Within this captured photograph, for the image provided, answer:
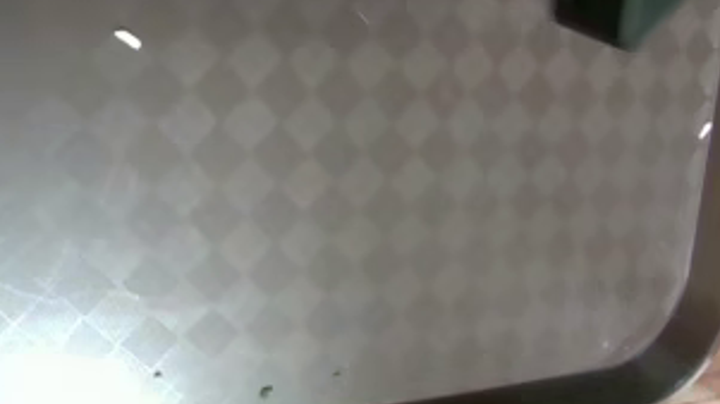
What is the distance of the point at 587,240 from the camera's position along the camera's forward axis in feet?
0.914

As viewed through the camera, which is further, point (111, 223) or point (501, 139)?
point (501, 139)

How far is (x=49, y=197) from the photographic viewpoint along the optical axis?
0.640ft

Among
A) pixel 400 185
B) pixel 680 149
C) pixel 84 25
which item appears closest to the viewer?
pixel 84 25

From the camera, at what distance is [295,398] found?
0.242 metres

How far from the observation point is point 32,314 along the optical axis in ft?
0.657

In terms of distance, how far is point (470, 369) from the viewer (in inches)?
10.60

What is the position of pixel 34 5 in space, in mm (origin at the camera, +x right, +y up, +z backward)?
(-78, 47, -182)

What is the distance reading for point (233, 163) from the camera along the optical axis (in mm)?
214

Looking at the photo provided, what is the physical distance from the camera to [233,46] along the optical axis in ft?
0.676

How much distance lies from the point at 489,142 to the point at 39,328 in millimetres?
144

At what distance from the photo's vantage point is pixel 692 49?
27.9 centimetres

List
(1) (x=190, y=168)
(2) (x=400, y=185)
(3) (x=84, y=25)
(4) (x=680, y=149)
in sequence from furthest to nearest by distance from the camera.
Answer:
(4) (x=680, y=149) → (2) (x=400, y=185) → (1) (x=190, y=168) → (3) (x=84, y=25)

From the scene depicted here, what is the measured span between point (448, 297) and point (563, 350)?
5.7 cm

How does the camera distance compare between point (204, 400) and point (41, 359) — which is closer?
point (41, 359)

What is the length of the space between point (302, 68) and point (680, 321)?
0.186 metres

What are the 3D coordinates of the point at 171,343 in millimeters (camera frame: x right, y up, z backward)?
(-53, -40, -219)

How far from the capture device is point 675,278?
303 millimetres

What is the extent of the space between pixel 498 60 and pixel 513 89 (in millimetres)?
11

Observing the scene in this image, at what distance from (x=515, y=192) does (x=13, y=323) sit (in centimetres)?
15.7

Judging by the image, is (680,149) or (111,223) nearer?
(111,223)

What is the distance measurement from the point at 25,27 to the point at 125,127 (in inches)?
1.35

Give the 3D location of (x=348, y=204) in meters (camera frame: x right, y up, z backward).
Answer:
(-0.004, -0.001, -0.233)
